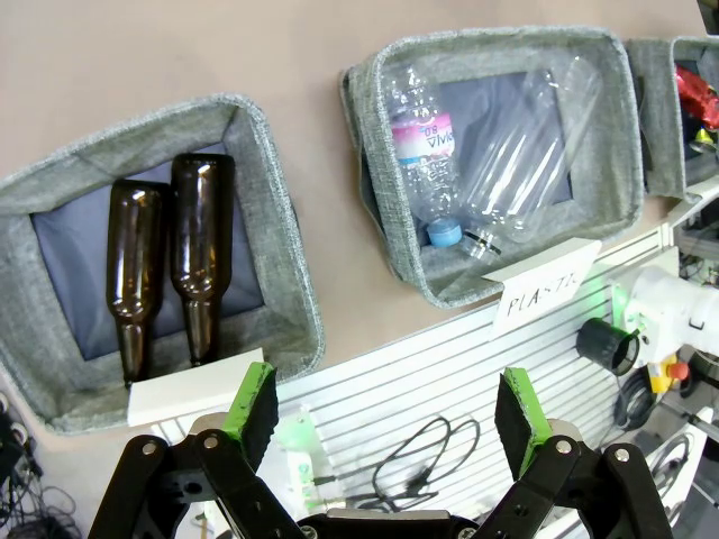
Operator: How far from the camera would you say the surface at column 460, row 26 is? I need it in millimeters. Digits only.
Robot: 368
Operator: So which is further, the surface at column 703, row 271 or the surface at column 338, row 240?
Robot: surface at column 703, row 271
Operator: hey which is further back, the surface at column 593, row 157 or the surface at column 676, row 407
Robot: surface at column 676, row 407
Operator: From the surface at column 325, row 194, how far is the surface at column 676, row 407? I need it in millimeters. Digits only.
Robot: 1004
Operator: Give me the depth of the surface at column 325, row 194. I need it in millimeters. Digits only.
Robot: 379
